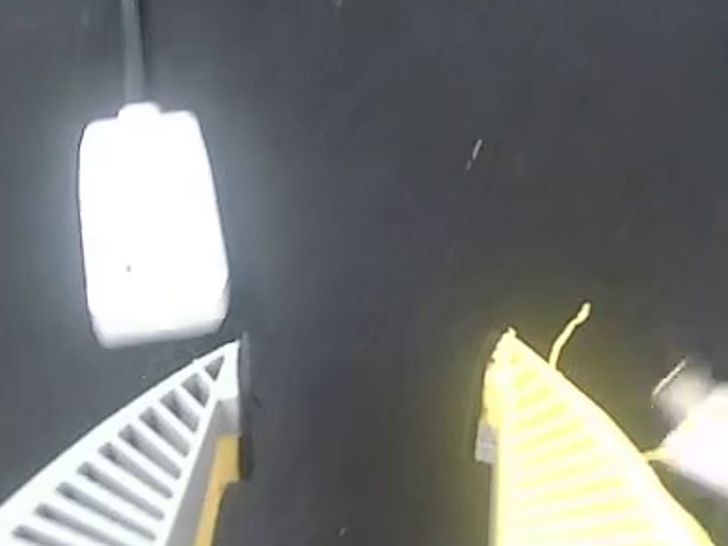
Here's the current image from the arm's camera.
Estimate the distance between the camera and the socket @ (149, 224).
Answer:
18.6 cm.
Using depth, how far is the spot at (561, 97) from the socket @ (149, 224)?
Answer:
13.4 cm.
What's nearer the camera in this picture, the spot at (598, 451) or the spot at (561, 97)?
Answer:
The spot at (598, 451).
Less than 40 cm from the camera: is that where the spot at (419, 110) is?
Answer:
Yes.
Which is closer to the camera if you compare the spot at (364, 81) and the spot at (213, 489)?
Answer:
The spot at (213, 489).
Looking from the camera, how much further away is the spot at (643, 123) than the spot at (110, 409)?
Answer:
6.8 cm.
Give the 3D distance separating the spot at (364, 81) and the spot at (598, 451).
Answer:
16.3 cm.
